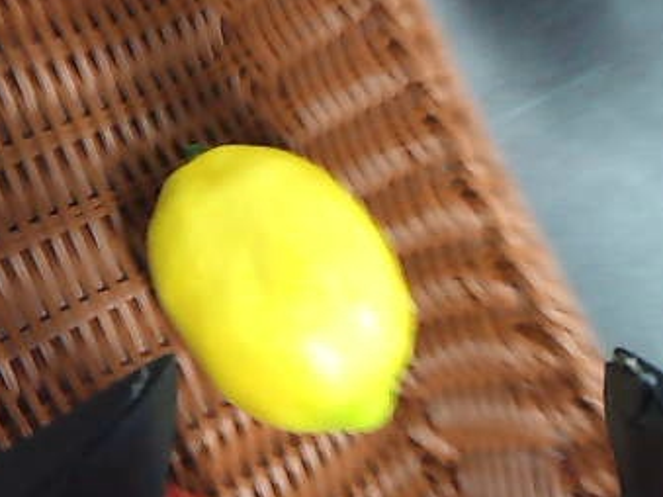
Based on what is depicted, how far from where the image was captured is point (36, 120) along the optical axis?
0.24 m

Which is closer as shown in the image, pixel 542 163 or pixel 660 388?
pixel 660 388

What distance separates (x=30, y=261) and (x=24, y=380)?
3.0 cm

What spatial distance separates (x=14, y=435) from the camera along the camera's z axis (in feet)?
0.75

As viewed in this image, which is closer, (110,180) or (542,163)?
(110,180)

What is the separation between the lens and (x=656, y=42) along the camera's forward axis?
0.35 metres

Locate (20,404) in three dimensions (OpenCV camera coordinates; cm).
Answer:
(-7.7, 3.9, 23.1)

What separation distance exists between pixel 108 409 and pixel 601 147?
0.26 metres

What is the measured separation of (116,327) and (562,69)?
188mm

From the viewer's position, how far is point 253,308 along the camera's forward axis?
0.670 feet

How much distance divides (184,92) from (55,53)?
0.04m

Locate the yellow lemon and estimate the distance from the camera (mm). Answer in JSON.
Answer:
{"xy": [284, 286], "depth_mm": 204}

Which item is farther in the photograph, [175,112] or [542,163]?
[542,163]

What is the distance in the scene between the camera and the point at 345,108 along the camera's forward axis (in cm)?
24.9

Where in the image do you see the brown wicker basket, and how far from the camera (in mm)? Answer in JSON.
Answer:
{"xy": [69, 26], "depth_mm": 247}

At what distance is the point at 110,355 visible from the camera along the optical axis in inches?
9.51

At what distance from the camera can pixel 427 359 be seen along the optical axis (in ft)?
0.87

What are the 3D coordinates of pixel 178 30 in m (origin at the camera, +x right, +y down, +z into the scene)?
(-0.044, -0.064, 0.260)

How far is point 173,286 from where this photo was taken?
0.21m
